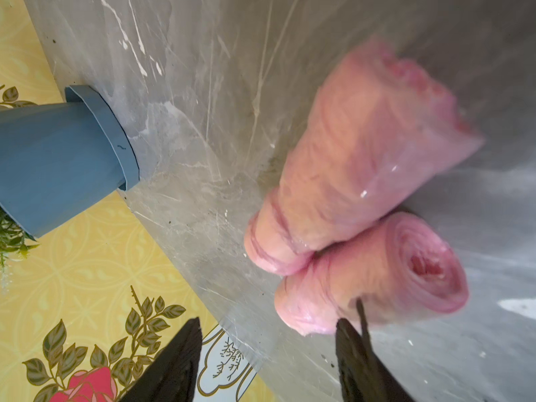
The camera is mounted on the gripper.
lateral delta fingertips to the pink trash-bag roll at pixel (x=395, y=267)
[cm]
right by 4.4
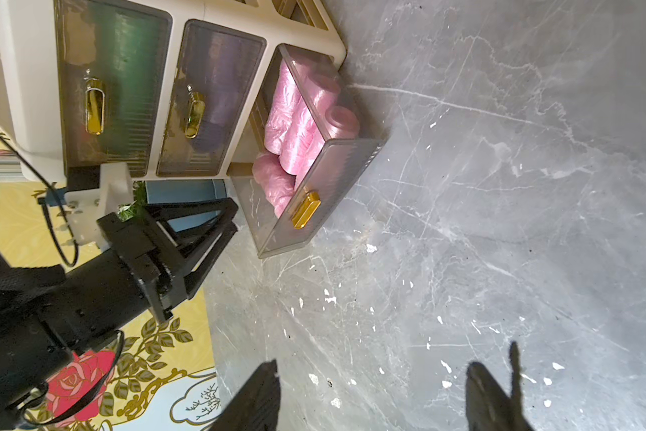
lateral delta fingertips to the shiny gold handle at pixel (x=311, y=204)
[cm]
left by 5.0
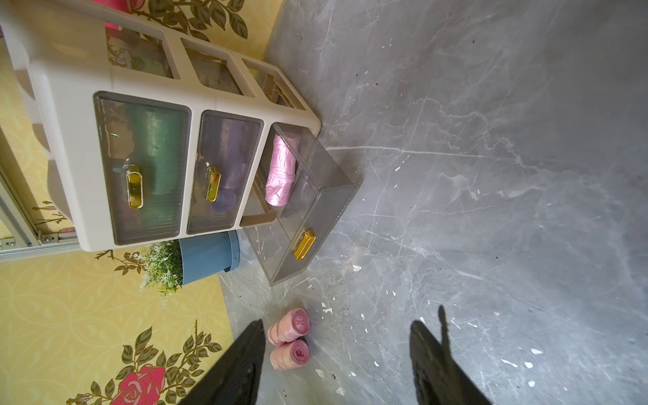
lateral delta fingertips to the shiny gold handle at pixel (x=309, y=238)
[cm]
left by 2.7
